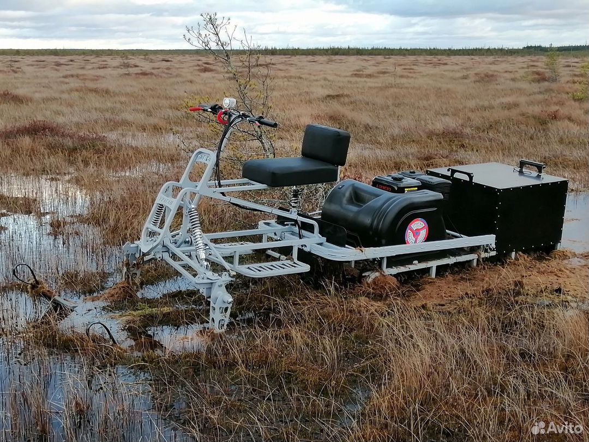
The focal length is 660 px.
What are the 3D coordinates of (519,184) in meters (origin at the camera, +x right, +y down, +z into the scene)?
(2.08, -0.34, 6.16)

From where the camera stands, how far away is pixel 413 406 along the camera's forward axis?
355cm

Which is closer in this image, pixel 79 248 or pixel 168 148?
pixel 79 248

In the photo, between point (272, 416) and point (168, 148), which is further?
point (168, 148)

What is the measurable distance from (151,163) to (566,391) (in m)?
8.31

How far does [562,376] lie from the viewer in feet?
12.7

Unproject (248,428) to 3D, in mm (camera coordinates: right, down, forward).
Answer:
(-240, 1092, 3496)

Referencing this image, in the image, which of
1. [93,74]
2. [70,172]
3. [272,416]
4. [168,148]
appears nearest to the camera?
[272,416]

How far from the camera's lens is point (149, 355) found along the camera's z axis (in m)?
4.29

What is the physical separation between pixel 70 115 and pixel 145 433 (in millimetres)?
12990

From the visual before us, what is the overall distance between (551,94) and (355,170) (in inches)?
520

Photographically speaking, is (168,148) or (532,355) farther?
(168,148)

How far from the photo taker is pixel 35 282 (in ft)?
17.3

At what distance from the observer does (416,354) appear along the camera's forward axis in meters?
3.98

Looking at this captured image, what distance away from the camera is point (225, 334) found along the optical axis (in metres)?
4.66

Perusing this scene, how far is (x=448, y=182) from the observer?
6137 millimetres

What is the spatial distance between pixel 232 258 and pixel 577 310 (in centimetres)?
311

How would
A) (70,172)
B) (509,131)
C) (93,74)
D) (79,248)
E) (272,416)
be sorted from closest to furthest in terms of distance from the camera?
(272,416) → (79,248) → (70,172) → (509,131) → (93,74)

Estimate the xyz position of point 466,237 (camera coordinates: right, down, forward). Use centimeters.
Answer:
(156, 15, 604)

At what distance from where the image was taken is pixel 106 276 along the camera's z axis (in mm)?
5949

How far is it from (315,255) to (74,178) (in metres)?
5.01

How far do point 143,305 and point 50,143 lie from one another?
7.56 meters

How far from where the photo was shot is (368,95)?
20.5m
